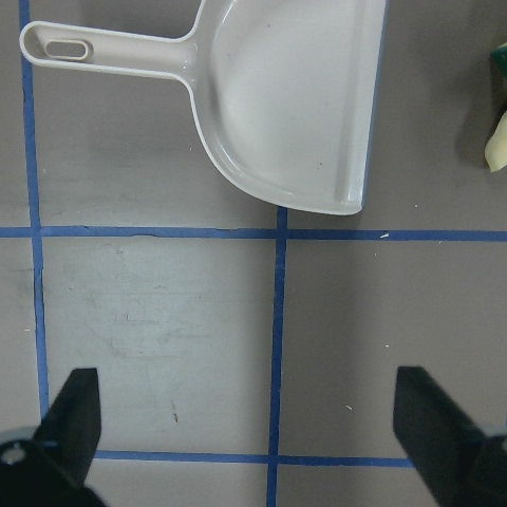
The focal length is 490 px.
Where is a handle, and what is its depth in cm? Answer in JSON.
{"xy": [50, 44], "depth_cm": 35.8}
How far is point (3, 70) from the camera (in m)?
0.451
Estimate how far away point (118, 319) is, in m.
0.488
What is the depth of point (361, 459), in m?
0.506
